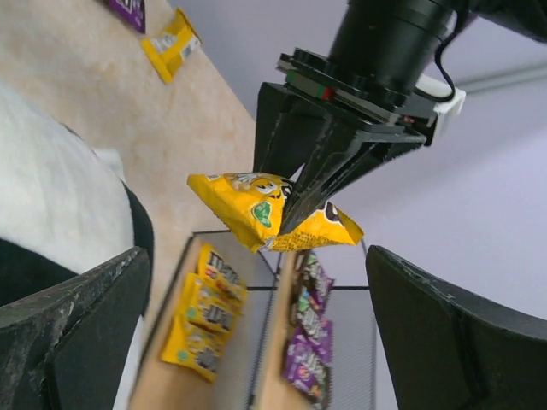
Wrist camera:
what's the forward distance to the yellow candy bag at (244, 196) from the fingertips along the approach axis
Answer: 0.058 metres or so.
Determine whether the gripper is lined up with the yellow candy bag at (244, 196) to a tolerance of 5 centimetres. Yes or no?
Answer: yes
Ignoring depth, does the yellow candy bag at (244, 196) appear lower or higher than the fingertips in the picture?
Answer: The yellow candy bag at (244, 196) is higher in the picture.
